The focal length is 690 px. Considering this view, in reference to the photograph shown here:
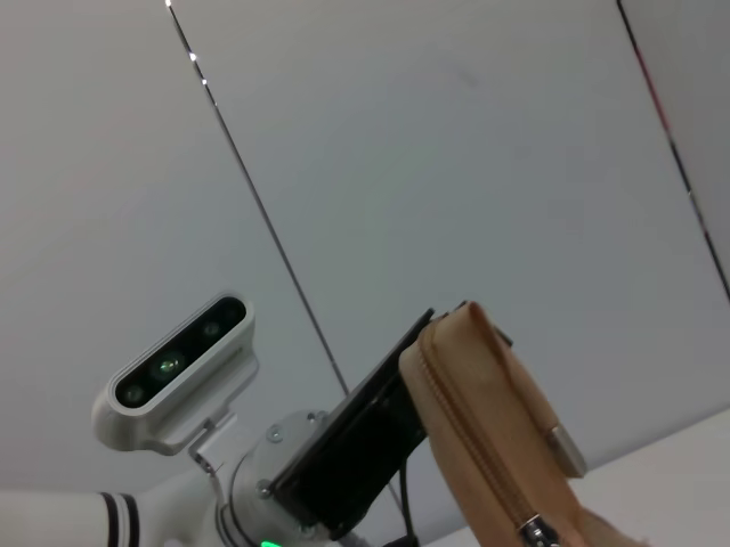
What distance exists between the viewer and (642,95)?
65.9 centimetres

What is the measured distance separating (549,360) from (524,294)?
0.241ft

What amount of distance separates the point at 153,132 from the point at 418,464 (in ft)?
1.38

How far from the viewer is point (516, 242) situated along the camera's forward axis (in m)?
0.68

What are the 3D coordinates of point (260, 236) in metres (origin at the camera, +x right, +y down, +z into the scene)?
(-0.108, -0.037, 0.664)

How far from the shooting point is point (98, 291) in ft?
2.19

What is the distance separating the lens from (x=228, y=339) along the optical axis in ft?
1.07

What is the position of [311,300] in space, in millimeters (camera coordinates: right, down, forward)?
(-59, 25, 677)

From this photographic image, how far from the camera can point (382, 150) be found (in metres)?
0.66

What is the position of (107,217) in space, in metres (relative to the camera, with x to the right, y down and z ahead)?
(-0.249, -0.054, 0.656)

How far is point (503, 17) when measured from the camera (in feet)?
2.11

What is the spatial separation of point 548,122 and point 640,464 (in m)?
0.34

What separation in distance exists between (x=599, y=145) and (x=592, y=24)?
11.1cm

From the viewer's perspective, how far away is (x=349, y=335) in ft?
2.25

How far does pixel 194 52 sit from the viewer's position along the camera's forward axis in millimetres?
636

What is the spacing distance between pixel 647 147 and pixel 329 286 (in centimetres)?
33.4

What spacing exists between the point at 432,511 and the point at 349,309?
233mm

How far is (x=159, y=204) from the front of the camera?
65.6 centimetres
